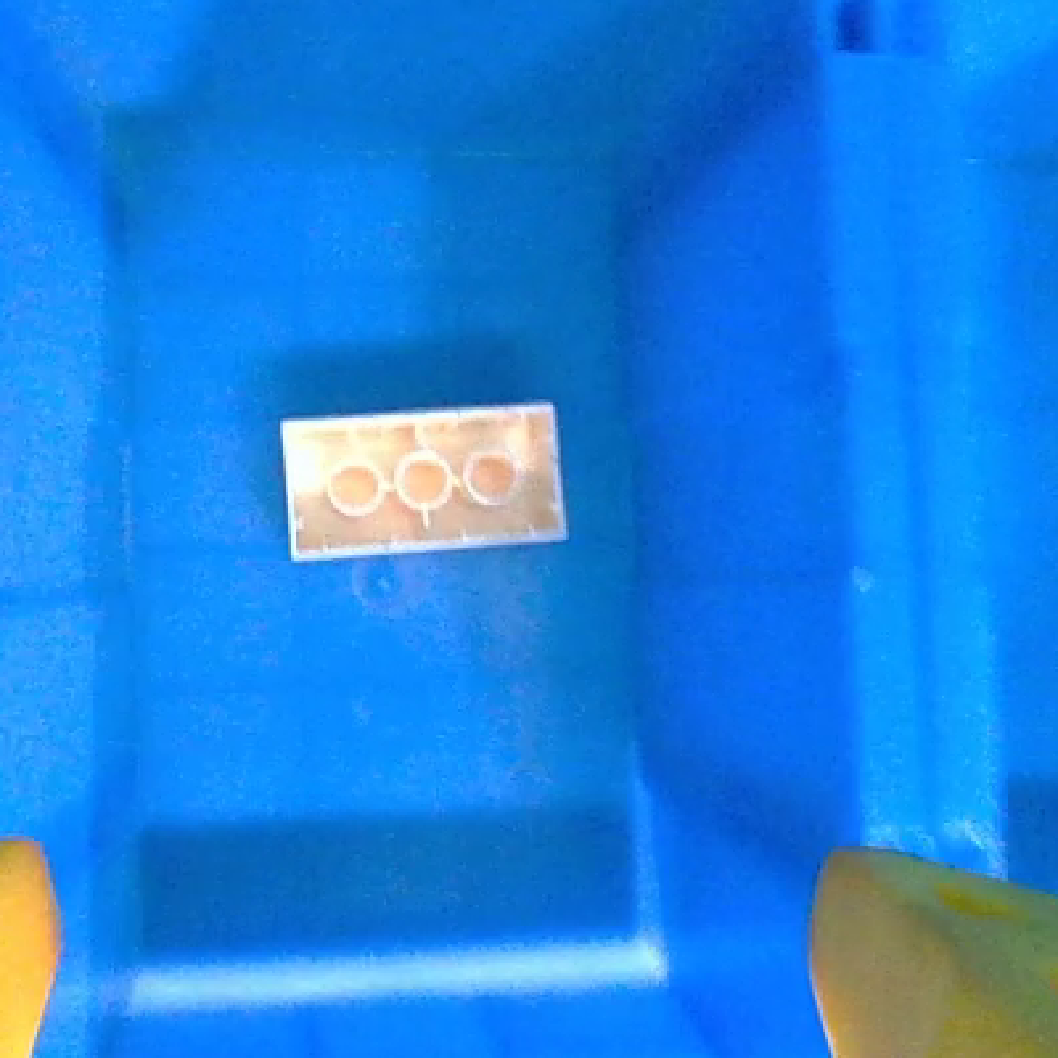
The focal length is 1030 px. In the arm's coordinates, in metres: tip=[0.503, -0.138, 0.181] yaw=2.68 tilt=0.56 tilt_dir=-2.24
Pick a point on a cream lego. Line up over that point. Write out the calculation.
Cream lego: at (421, 482)
Spot straight below the gripper: (350, 711)
Offset right in the image ≈ 0.016 m
Offset up in the image ≈ 0.055 m
Image right, in the arm's axes = (cos(yaw), sin(yaw)) = (cos(2.68), sin(2.68)) = (-0.895, 0.445)
Image up, in the arm's axes = (-sin(yaw), cos(yaw)) = (-0.445, -0.895)
Move = offset right * image right + offset up * image up = 0.016 * (-0.895, 0.445) + 0.055 * (-0.445, -0.895) = (-0.039, -0.042) m
Target = tip + move = (0.503, -0.138) + (-0.039, -0.042) = (0.464, -0.180) m
Distance to move = sqrt((-0.039)^2 + (-0.042)^2) = 0.057 m
Lined up before moving (within 0.02 m)? 0.057 >= 0.02, so no
